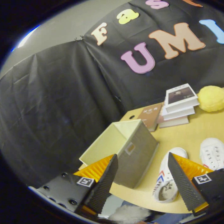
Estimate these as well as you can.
**Can you tell if the point at (102,78) is closer to the camera than the yellow fluffy ball at (213,98)? True or false?**
false

**Compare the depth of the point at (129,162) and the point at (101,115). Which is farther?**
the point at (101,115)

**Less than 20 inches between the lens and the open box at (125,146)? True or false?**
true

**So which is further, the point at (217,131) or the point at (85,76)?**
the point at (85,76)

